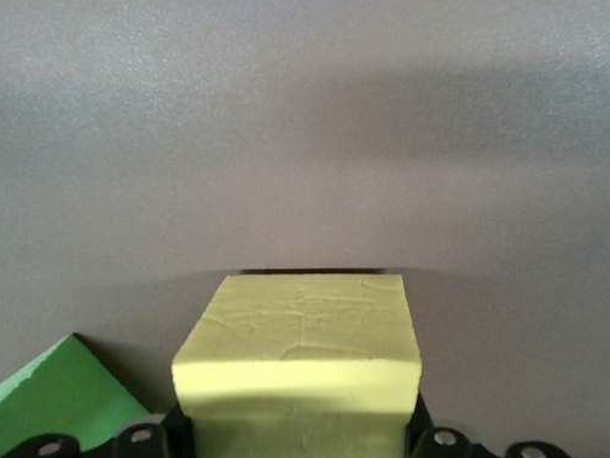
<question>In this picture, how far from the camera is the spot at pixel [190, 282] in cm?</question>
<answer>Approximately 18.6 cm.</answer>
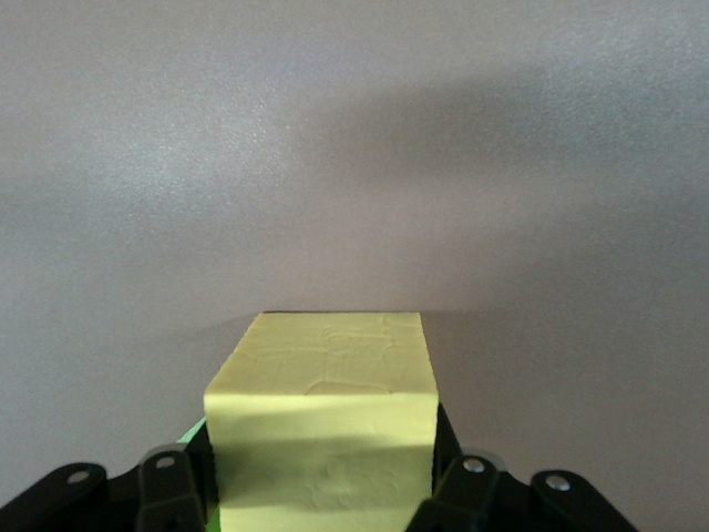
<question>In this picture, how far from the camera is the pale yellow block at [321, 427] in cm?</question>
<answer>Approximately 11.5 cm.</answer>
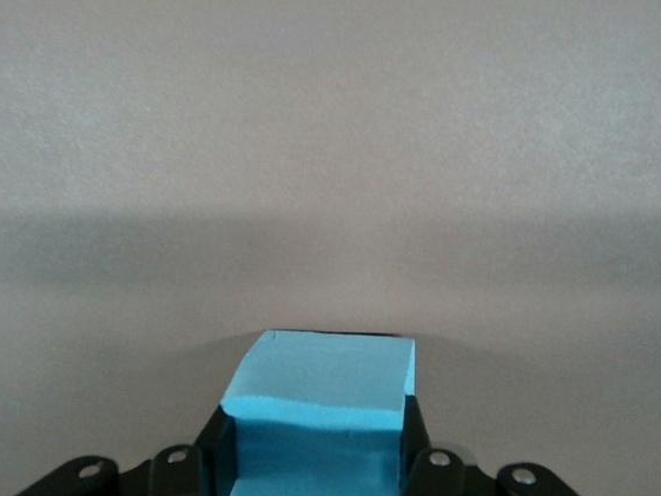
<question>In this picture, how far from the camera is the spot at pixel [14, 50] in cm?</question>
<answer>Approximately 18.2 cm.</answer>
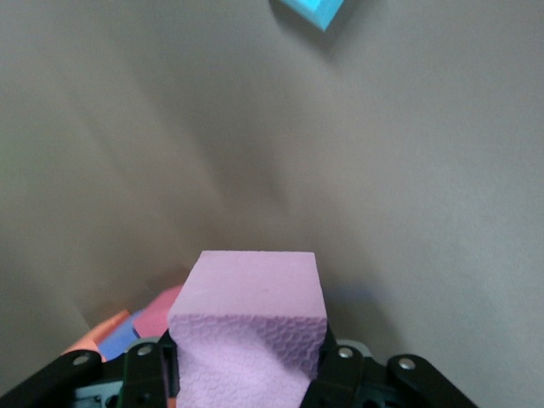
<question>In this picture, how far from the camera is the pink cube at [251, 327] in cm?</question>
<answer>Approximately 12.3 cm.</answer>
